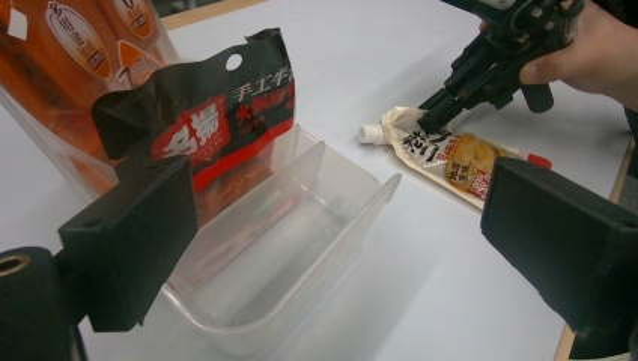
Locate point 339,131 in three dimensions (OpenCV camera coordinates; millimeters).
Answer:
(21, -50, 329)

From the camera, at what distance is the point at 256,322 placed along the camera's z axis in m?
0.119

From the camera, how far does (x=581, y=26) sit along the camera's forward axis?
27.1cm

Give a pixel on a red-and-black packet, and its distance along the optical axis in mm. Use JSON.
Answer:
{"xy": [218, 119], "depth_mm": 154}

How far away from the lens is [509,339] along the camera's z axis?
0.711ft

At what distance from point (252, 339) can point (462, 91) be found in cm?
28.1

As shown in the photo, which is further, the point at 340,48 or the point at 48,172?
the point at 340,48

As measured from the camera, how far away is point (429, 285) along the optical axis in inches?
9.24

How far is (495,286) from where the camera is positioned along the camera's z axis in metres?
0.240

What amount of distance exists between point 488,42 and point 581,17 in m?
0.070

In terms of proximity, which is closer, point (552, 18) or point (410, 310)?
point (410, 310)

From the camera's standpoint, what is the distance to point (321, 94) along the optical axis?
0.367 metres

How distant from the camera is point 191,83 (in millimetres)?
125

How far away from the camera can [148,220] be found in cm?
7.2

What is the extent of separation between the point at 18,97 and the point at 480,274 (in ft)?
0.950

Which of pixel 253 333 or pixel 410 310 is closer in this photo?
pixel 253 333

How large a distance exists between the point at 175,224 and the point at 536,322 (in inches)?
9.93

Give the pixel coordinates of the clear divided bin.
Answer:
(301, 248)

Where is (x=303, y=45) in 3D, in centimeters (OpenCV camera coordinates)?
(-2.1, -17.9, 43.2)
